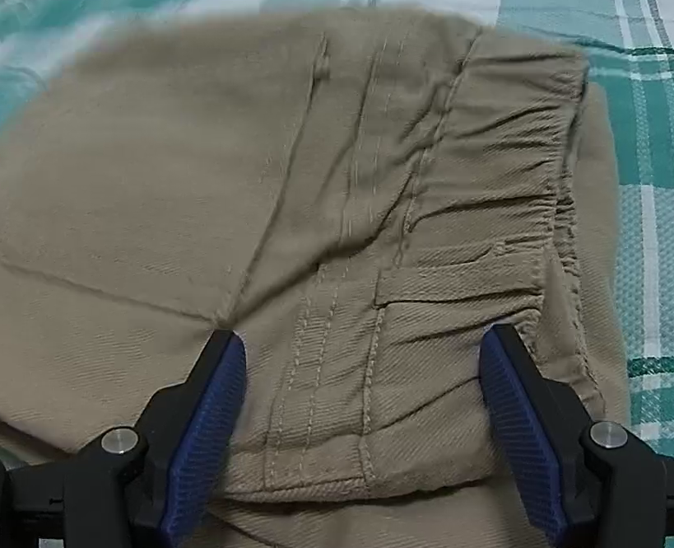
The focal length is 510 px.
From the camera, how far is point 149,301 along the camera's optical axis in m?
0.146

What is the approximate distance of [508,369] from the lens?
9.9cm

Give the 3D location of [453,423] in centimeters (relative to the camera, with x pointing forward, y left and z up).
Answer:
(11.4, -2.7, -3.6)

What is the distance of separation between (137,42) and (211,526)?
21.7cm

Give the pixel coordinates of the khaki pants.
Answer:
(285, 219)

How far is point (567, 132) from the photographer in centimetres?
14.3

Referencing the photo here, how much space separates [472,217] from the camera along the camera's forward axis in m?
0.141

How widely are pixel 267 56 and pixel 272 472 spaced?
15.3cm

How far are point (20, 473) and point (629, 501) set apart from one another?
99mm

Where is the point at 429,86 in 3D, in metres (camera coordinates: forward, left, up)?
(0.161, -0.031, 0.063)

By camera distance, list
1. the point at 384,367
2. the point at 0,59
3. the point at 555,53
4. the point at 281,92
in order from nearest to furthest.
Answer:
1. the point at 384,367
2. the point at 555,53
3. the point at 281,92
4. the point at 0,59

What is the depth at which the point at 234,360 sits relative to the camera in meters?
0.112

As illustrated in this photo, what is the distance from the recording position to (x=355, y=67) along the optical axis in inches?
6.78

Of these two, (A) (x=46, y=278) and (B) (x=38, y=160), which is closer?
(A) (x=46, y=278)

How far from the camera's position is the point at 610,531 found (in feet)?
0.185

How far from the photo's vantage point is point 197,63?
20.1 centimetres

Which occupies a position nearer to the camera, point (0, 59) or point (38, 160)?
point (38, 160)

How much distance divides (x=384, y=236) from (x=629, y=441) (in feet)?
0.296
